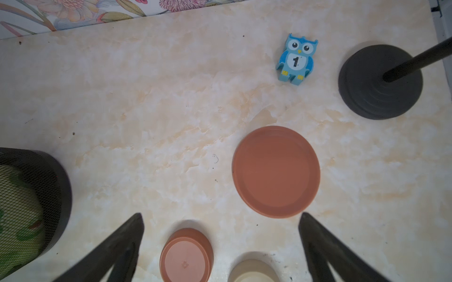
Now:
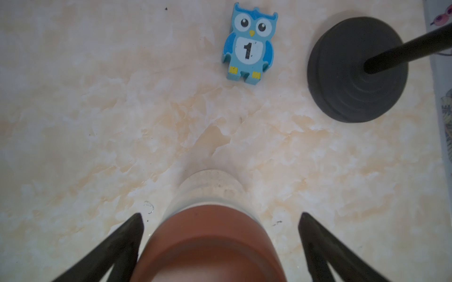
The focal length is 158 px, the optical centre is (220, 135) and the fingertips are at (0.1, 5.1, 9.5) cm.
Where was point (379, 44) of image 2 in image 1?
[395, 62]
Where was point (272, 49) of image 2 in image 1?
[312, 61]
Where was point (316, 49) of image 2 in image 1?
[345, 65]
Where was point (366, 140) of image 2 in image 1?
[388, 135]
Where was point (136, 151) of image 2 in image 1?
[213, 120]
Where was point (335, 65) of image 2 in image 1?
[360, 75]
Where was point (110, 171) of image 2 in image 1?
[194, 130]
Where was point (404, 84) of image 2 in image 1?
[420, 92]
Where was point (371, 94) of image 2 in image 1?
[389, 96]
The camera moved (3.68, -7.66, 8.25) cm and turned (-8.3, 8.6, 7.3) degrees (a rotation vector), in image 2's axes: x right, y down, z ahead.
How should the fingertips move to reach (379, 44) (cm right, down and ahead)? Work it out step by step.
Match in image 1: (395, 62)
Lens distortion: small
With the camera's turn undone = (395, 62) rotated by (8.3, -8.6, -7.3) degrees = (350, 25)
Parallax in x = 350 - 379 = -29 px
Pixels from centre = 350 - 220 = 130 px
Depth = (focal length · move right - pixels from centre · move ahead) / parallax = (158 · 3.68 - 130 · 8.25) / (-29) = (581.44 - 1072.5) / (-29) = -491.06 / (-29) = 16.9 cm
Right of the camera ≈ 17.1 cm
Down from the camera ≈ -9.1 cm
Offset = (right, down, depth) - fingertips = (17.1, -9.1, 16.9) - (0.1, 5.1, 9.5) = (17.0, -14.2, 7.4) cm
Would the fingertips close on that exact spot? no
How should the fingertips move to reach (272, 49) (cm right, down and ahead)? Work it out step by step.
Match in image 1: (312, 61)
Lens distortion: small, but non-square pixels can throw off triangulation
Depth by eye ≈ 16.8 cm
Right of the camera ≈ 5.5 cm
Down from the camera ≈ -8.6 cm
Offset = (right, down, depth) - fingertips = (5.5, -8.6, 16.8) - (0.1, 5.1, 9.5) = (5.4, -13.7, 7.3) cm
Would the fingertips close on that exact spot? no
